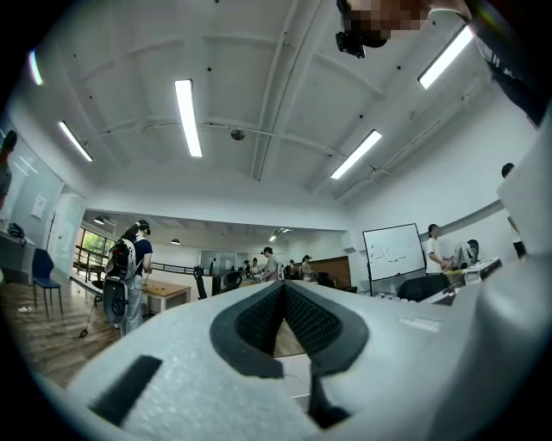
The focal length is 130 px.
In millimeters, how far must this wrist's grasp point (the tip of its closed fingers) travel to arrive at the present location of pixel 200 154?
2314

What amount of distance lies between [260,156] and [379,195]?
3.02 m

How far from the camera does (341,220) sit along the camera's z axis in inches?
142.04

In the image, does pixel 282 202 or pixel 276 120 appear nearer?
pixel 276 120

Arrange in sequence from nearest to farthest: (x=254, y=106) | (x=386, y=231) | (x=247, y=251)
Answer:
(x=254, y=106) → (x=386, y=231) → (x=247, y=251)

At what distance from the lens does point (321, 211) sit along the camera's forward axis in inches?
137.93

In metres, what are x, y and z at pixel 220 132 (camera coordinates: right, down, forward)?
(-1.109, -1.673, 2.102)

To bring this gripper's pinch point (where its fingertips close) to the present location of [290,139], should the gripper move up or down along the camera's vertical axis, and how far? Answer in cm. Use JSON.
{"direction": "up", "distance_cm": 124.7}

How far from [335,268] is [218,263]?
4.56m

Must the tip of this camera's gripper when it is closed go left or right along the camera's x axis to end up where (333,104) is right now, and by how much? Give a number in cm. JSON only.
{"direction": "right", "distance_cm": 87.8}

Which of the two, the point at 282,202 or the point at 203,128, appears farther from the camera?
the point at 282,202

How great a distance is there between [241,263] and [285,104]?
536.3 centimetres

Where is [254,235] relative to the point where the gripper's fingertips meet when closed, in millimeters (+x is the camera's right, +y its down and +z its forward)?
(-1037, 673, 5534)

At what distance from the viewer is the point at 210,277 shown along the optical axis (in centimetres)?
209.8

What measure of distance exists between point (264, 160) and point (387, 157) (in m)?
2.86

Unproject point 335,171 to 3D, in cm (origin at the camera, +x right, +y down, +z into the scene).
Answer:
(106.4, -89.0, 224.5)

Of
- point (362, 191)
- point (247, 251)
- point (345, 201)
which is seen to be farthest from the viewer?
point (247, 251)

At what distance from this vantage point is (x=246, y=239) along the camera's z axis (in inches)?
217.81

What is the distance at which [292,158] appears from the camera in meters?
2.75

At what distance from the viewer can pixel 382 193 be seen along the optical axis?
264.9cm

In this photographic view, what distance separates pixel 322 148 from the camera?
6.391 ft

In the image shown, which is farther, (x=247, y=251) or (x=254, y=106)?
(x=247, y=251)

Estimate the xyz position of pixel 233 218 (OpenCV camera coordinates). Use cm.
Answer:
(-99.4, -1.8, 278.9)

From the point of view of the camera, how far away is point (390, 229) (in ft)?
6.39

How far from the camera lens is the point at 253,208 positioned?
298.7 centimetres

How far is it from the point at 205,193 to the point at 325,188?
3.21 m

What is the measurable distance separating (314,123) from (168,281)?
3901 millimetres
